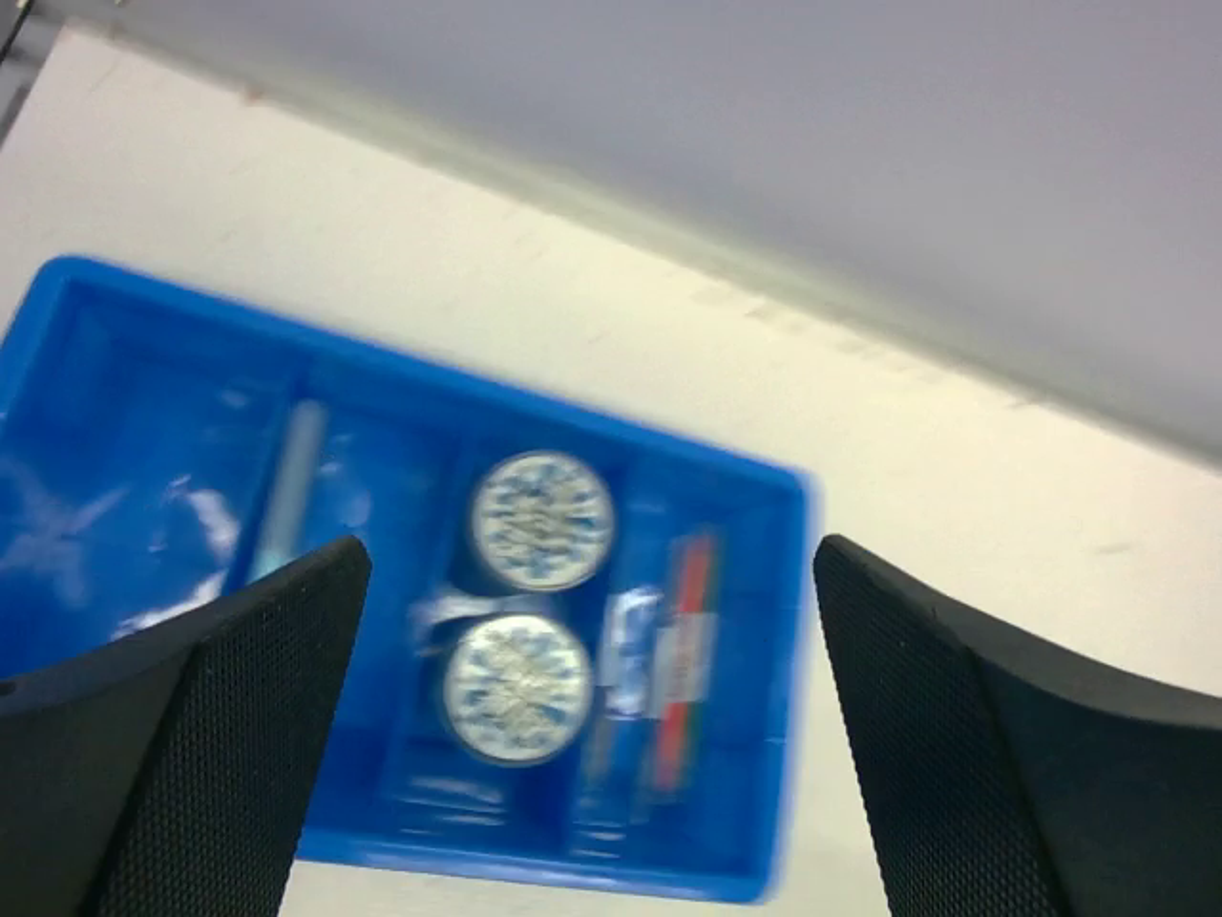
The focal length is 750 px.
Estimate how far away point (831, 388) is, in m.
0.486
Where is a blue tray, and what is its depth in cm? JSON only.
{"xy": [113, 459], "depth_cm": 33.2}
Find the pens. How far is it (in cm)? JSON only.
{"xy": [678, 640], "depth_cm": 40.4}
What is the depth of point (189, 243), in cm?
36.7
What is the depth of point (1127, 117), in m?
0.363
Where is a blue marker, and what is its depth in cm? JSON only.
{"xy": [291, 486], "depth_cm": 34.1}
